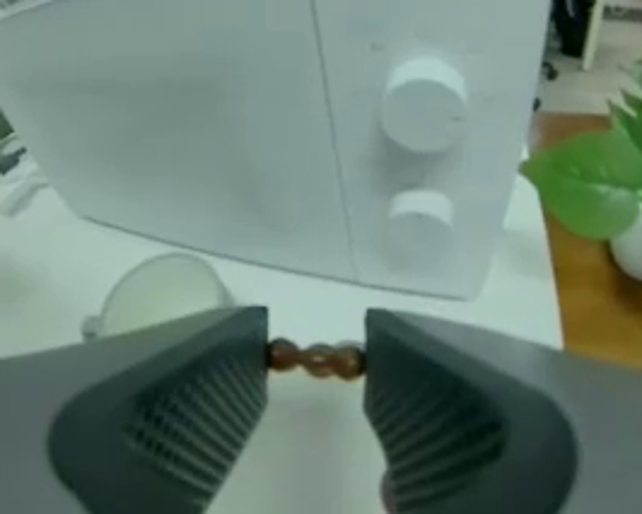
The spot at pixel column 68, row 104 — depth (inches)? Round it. 9
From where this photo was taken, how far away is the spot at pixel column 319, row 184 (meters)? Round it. 0.22
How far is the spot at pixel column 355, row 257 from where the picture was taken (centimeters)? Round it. 27
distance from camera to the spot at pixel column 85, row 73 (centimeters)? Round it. 20
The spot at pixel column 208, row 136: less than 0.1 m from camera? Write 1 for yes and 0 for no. 0
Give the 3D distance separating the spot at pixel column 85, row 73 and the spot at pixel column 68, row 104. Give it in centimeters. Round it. 5
